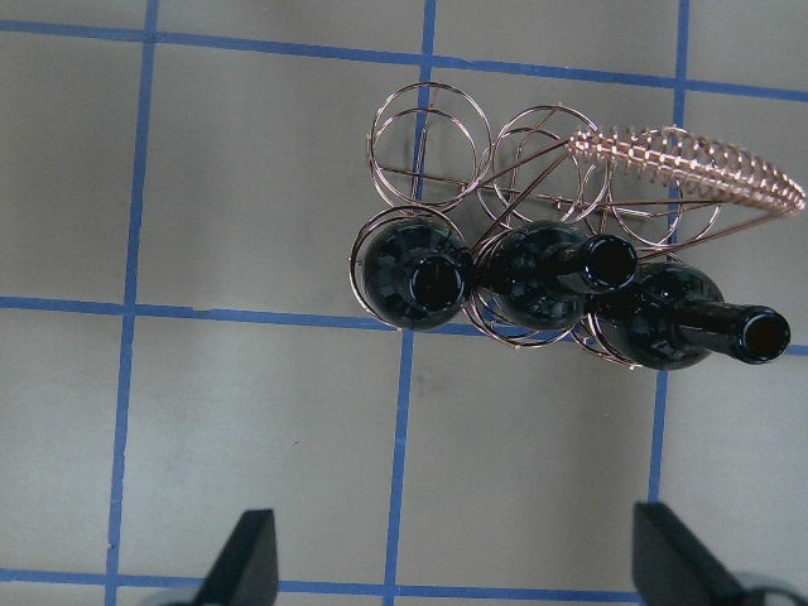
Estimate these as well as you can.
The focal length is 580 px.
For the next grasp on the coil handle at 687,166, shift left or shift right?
right
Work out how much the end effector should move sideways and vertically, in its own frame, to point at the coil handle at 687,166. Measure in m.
right: 0.088 meters, up: 0.103 meters
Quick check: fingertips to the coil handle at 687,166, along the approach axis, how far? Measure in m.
0.057 meters
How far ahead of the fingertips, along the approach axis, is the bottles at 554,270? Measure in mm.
174 millimeters
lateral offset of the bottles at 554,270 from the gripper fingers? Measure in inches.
right: 2.8 inches
